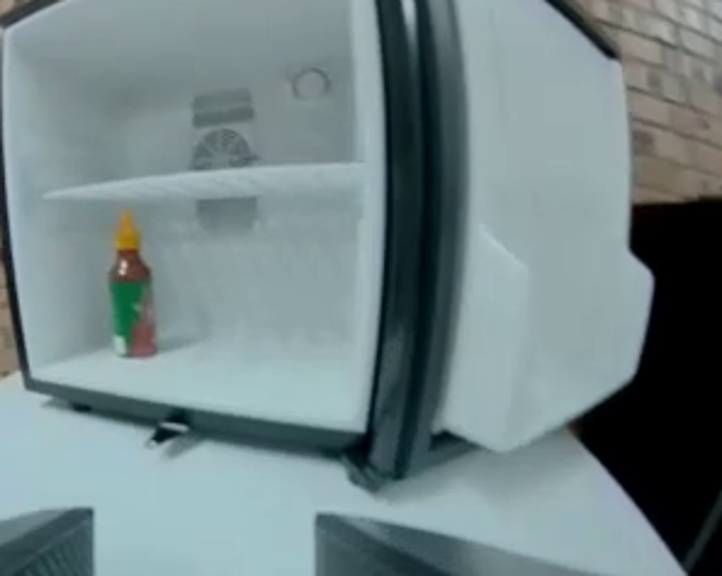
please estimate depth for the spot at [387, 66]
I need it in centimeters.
27.3
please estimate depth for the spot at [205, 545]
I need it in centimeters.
21.2
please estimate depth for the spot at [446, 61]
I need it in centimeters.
24.0
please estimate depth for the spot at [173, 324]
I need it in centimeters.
50.5
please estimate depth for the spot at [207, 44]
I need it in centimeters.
39.9
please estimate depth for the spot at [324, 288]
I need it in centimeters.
50.4
